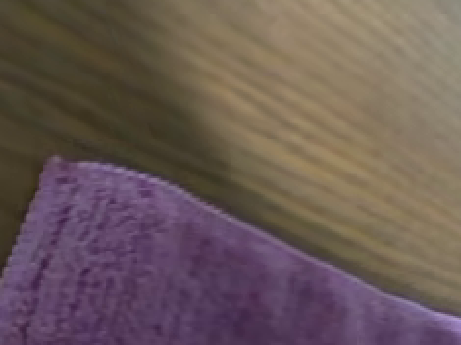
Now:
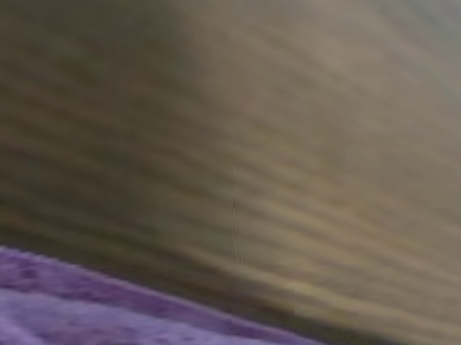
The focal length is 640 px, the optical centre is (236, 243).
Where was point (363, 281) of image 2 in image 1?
[395, 230]
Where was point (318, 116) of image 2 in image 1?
[363, 73]
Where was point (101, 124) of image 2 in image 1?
[188, 63]
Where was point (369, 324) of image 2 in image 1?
[399, 270]
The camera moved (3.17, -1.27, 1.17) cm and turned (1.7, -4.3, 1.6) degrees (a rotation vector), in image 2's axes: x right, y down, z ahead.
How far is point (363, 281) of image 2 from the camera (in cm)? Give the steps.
In image 1: (395, 230)
Lens distortion: small
With the camera's turn undone = (395, 230) rotated by (-1.7, 4.3, -1.6) degrees = (447, 244)
Parallax in x = 447 - 363 = 84 px
Pixels from centre = 447 - 236 = 211 px
Depth = (focal length * move right - pixels from centre * move ahead) / parallax = (640 * 3.17 - 211 * 1.17) / 84 = (2028.8 - 246.87) / 84 = 1781.93 / 84 = 21.2 cm
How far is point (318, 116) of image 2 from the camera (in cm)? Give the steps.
In image 1: (363, 73)
Lens distortion: small
With the camera's turn undone = (363, 73) rotated by (-1.7, 4.3, -1.6) degrees = (408, 86)
Parallax in x = 408 - 318 = 90 px
Pixels from centre = 408 - 236 = 172 px
Depth = (focal length * move right - pixels from centre * move ahead) / parallax = (640 * 3.17 - 172 * 1.17) / 90 = (2028.8 - 201.24) / 90 = 1827.56 / 90 = 20.3 cm
